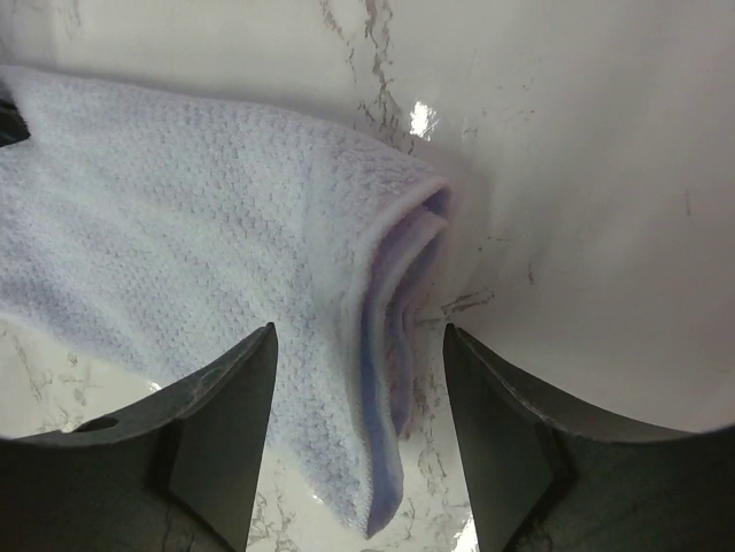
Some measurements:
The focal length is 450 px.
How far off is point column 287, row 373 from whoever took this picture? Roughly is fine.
17cm.

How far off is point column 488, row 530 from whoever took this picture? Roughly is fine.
10cm.

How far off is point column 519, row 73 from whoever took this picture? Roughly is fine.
12cm.

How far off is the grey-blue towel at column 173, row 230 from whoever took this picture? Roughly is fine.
18cm.

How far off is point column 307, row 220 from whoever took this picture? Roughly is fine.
14cm.

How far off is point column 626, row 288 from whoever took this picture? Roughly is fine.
12cm.

